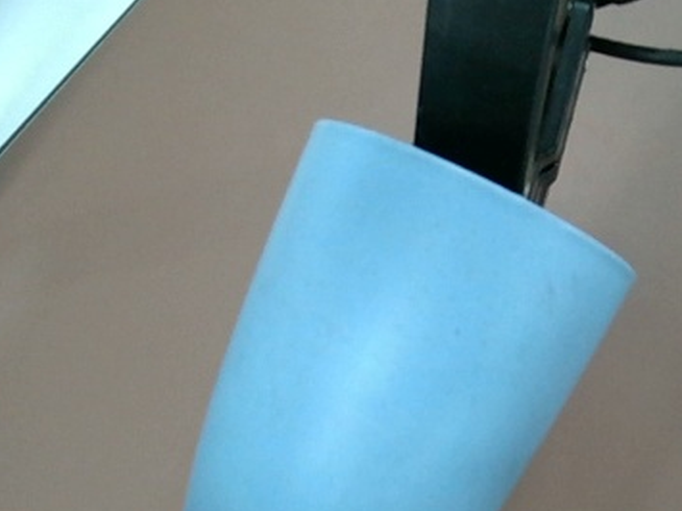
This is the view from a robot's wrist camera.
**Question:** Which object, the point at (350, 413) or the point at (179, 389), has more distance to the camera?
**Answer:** point at (179, 389)

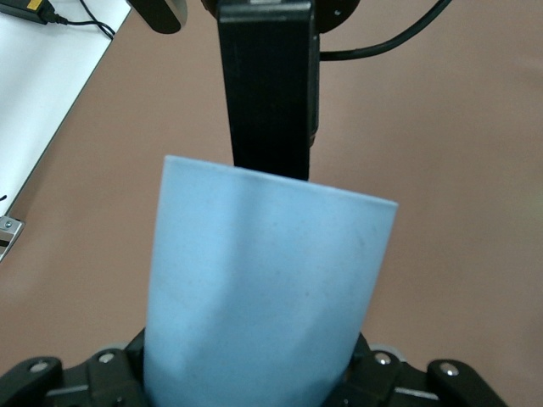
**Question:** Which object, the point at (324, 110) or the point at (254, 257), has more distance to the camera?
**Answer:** point at (324, 110)

